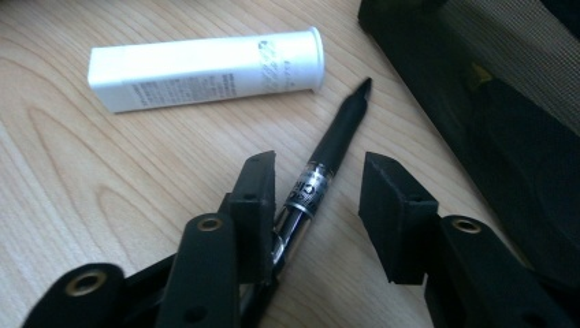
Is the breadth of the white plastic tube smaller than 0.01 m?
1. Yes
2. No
2
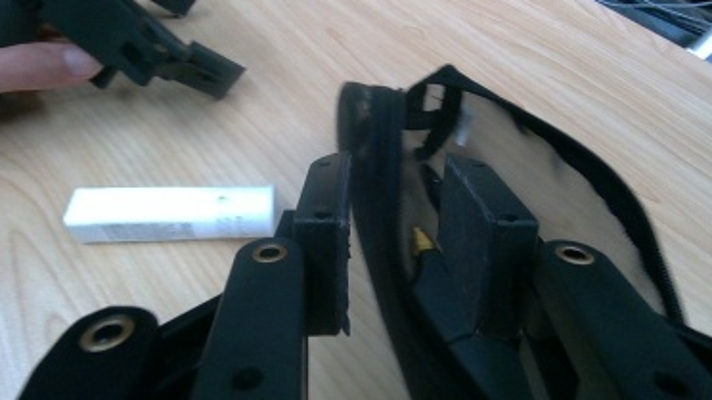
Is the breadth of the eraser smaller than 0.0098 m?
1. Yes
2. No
2
